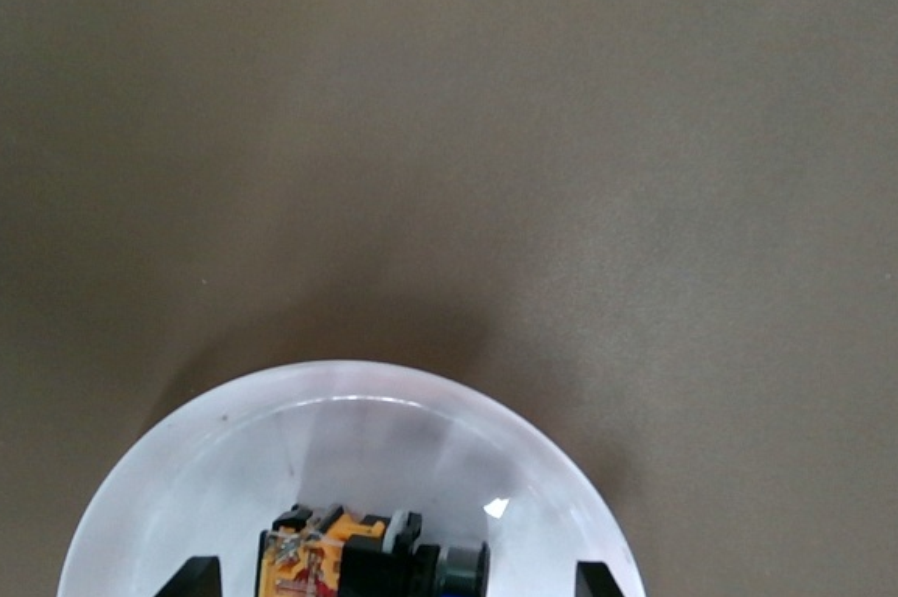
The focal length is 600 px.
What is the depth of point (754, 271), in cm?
18.8
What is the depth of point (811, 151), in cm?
18.5
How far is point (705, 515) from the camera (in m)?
0.194
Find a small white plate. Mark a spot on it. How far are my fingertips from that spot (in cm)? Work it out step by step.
Where the fingertips would meet: pixel (404, 576), depth ≈ 16.4 cm
Small white plate: pixel (375, 439), depth ≈ 19.0 cm
Ahead = object depth − fingertip depth = 19.0 − 16.4 = 2.6 cm
Right of the fingertips ≈ -1.1 cm
Down from the fingertips ≈ -3.4 cm
Distance = √(ahead² + right² + down²) = √(2.6² + (-1.1)² + (-3.4)²) = 4.4 cm
